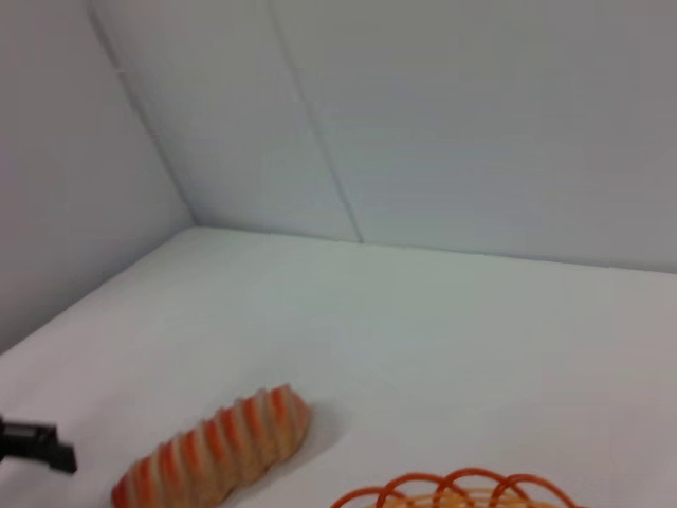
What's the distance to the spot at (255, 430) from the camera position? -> Maybe 44.7 cm.
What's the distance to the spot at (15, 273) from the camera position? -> Maybe 87.1 cm.
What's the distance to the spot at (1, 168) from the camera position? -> Maybe 84.5 cm.
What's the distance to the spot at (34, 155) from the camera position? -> Maybe 86.8 cm.
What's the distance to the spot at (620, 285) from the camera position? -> Maybe 48.2 cm.
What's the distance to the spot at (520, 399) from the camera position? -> Maybe 42.1 cm.
